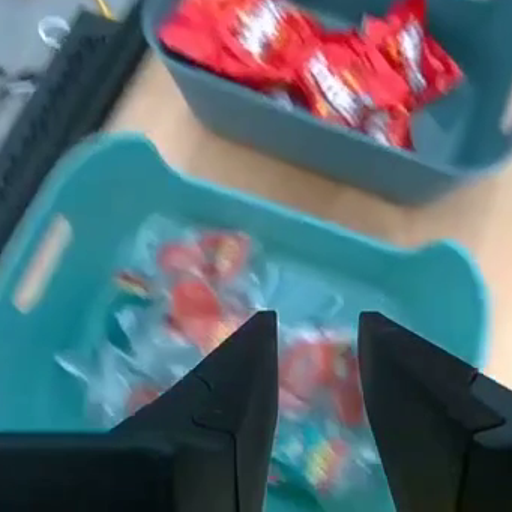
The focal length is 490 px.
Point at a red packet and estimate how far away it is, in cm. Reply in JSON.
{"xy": [394, 33], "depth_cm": 30.3}
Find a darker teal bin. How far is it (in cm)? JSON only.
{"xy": [494, 30], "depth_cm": 29.6}
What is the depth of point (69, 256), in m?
0.242
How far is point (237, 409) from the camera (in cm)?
6.3
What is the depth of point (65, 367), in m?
0.253
